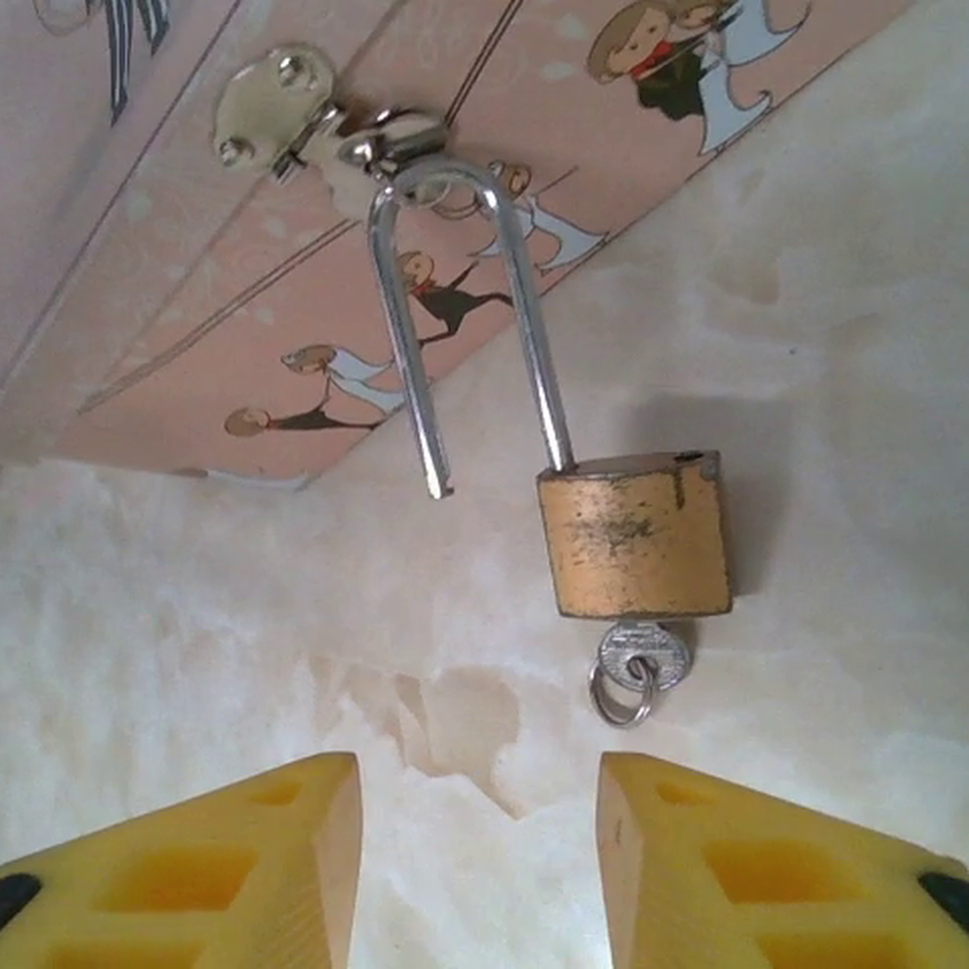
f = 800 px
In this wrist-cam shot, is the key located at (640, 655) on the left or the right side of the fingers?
right
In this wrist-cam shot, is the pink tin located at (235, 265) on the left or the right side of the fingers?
left
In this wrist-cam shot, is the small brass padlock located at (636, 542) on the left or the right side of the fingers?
right
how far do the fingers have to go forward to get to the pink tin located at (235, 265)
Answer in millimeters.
73 mm
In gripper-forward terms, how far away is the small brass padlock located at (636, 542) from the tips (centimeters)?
4.2 cm
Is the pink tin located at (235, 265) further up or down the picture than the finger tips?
up
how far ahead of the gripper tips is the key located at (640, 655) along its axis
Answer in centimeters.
4.9 cm
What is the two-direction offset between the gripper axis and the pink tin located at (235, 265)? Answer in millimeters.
left by 42 mm, up by 48 mm
